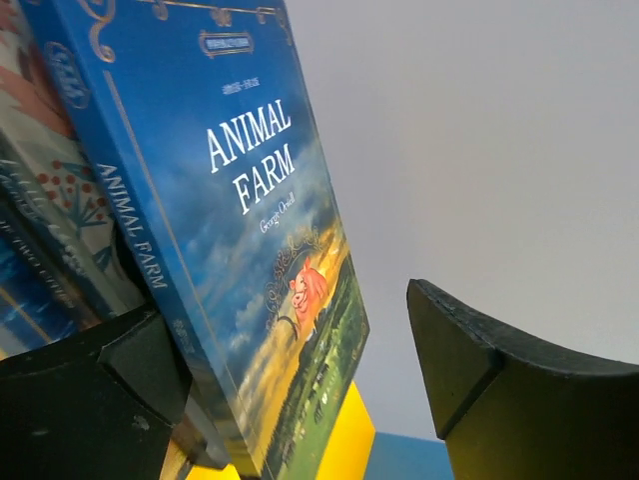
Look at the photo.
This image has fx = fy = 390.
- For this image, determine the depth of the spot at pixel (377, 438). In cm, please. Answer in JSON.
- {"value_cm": 47.2}
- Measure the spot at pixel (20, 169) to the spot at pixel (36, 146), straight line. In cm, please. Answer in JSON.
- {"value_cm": 0.8}
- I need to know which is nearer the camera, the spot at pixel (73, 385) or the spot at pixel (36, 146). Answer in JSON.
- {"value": "spot at pixel (73, 385)"}
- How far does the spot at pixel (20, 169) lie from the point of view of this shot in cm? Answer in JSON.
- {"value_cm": 10.2}
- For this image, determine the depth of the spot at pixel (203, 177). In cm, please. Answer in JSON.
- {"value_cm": 12.0}
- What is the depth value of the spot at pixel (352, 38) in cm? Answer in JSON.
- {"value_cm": 37.4}
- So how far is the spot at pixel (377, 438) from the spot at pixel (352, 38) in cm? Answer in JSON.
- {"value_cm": 44.6}
